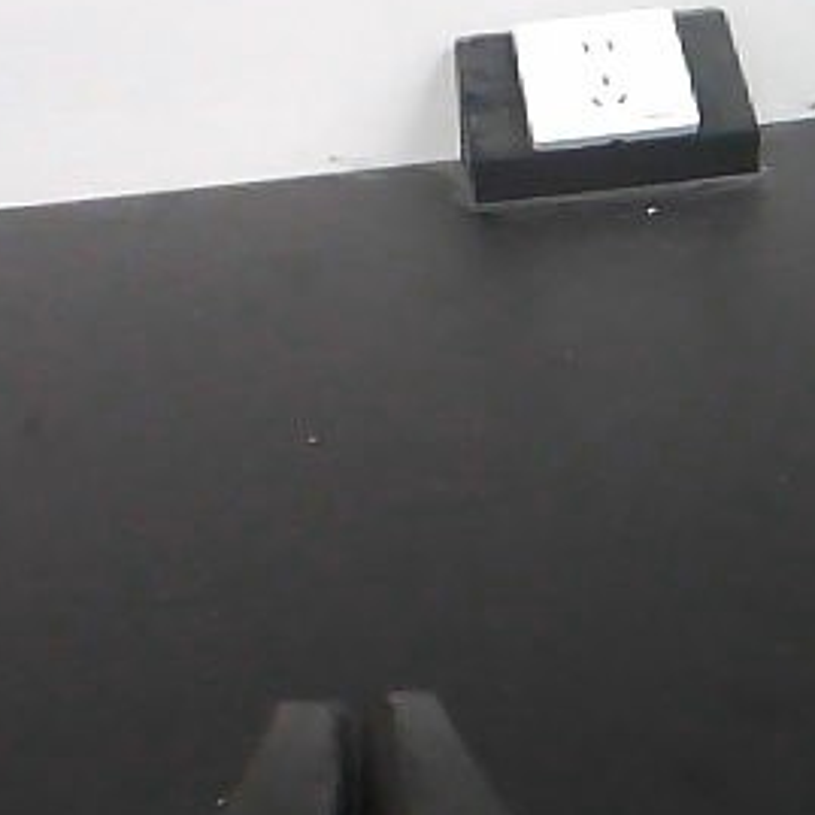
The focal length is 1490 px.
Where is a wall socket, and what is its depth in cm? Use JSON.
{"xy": [607, 80], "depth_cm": 78.2}
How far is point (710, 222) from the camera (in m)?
0.713
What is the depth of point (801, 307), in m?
0.610
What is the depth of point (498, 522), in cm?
47.9
